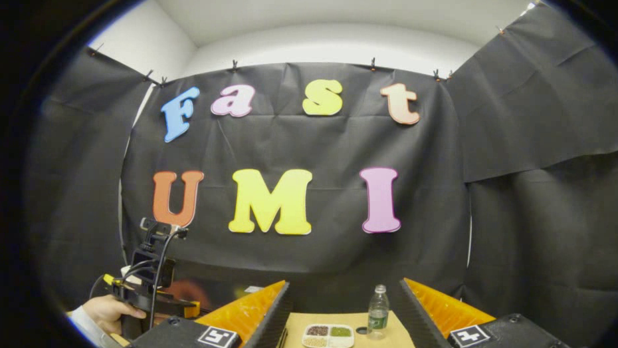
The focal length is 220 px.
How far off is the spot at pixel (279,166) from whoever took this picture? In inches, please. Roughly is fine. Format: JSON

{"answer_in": 37}

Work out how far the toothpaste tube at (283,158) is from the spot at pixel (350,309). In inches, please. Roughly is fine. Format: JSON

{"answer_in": null}

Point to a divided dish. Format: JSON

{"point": [328, 337]}

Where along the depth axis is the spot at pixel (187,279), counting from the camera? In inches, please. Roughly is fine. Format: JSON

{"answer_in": 29}

